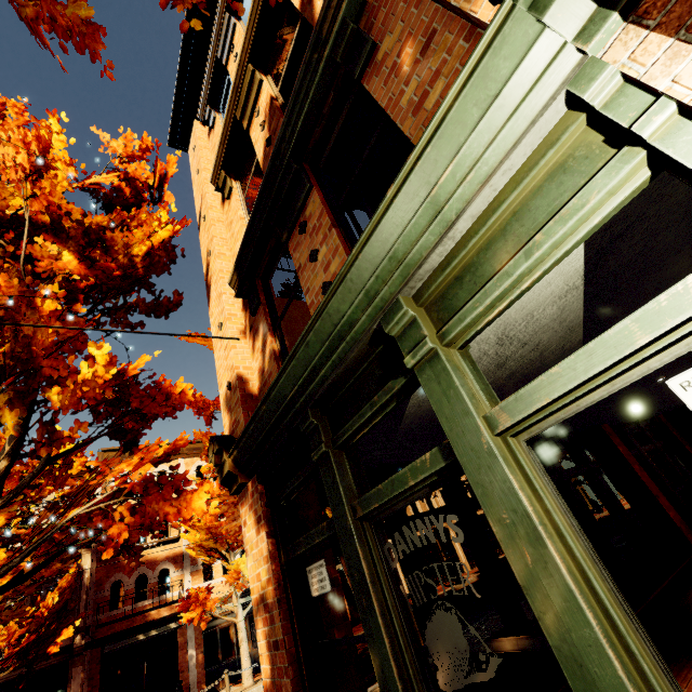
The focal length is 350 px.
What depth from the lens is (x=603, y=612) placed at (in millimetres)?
1408

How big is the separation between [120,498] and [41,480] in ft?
40.8

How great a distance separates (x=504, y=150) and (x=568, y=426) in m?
8.68

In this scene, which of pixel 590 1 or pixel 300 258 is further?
pixel 300 258

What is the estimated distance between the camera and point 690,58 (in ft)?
3.84

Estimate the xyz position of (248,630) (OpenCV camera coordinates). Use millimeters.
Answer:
(-4945, 14397, 17484)

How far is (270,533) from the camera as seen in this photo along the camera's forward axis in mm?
3930

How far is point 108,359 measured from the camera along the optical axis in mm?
3881

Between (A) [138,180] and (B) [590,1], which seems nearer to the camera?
(B) [590,1]

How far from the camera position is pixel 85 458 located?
13.1 metres

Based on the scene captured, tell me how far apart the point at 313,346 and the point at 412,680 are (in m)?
2.36

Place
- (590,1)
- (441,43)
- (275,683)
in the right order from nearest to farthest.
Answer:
(590,1), (441,43), (275,683)

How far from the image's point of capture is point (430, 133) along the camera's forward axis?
5.94 ft

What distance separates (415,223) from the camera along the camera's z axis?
6.72 feet

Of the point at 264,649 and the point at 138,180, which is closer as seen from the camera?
the point at 264,649

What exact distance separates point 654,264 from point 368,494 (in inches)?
120

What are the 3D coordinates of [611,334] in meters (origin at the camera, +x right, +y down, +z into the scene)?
(1.07, -0.05, 1.40)

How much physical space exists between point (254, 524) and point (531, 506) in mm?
3548

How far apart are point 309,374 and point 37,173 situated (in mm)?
5325

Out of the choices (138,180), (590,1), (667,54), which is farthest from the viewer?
(138,180)

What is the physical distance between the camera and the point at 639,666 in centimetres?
131

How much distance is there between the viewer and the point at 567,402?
1.57 metres

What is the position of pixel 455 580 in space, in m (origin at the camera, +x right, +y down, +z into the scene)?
(1.66, 3.54, 5.23)
